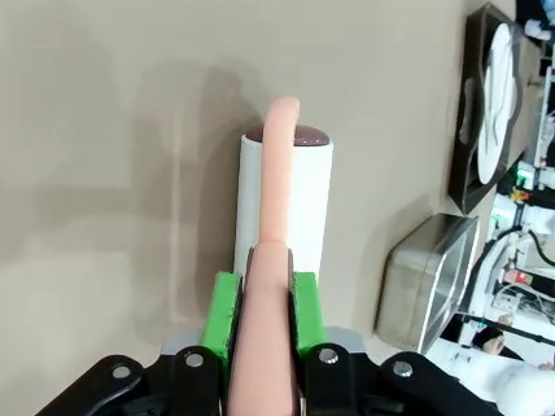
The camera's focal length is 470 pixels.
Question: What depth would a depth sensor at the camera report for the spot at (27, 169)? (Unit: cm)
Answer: ~14.0 centimetres

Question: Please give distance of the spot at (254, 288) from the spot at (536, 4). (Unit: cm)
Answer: ~176.7 centimetres

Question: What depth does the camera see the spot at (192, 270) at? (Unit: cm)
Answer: ~22.2 centimetres

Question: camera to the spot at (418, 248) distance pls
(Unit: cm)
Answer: ~44.9 centimetres

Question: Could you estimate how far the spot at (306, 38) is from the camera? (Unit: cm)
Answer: ~25.2 centimetres

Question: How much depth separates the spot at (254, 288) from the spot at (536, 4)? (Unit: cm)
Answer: ~128.4 centimetres

